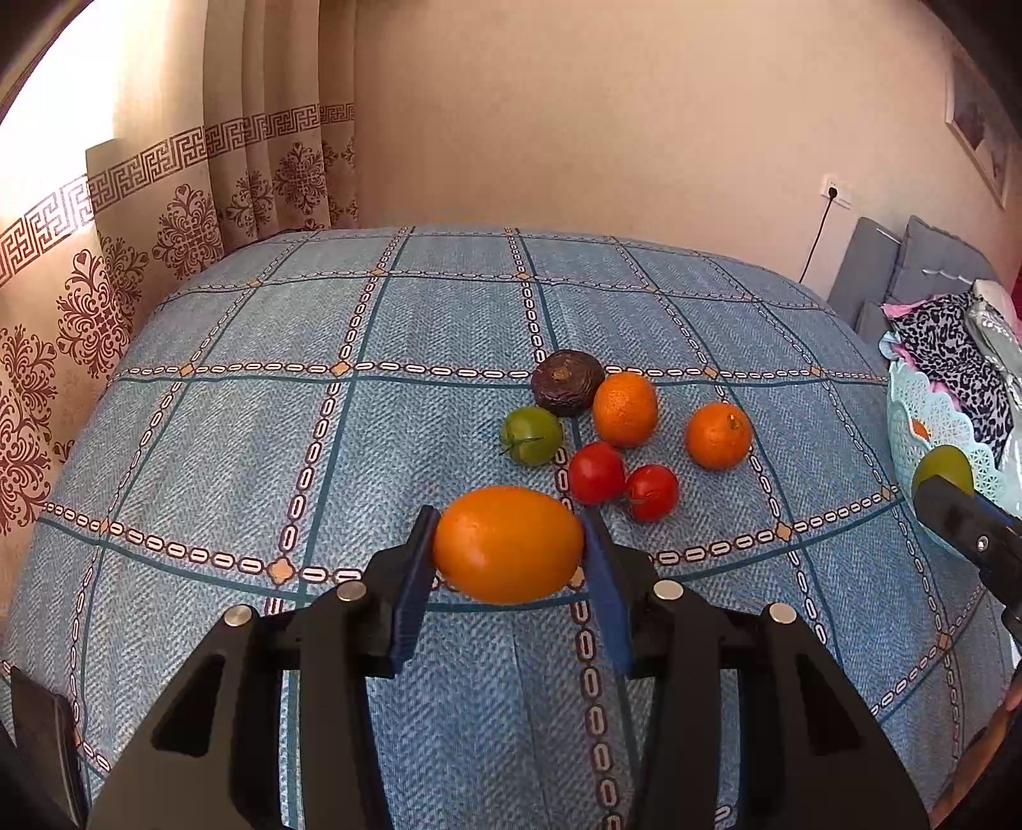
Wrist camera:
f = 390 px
So if the large orange at <505, 546> were to go to where the larger green tomato at <530, 433> is, what's that move in the camera's left/right, up/down and forward/back? -> Right: 11 millimeters, then up: 26 millimeters, then forward: 84 millimeters.
Does the width of the larger green tomato at <530, 433> fall short of 44 millimeters? -> Yes.
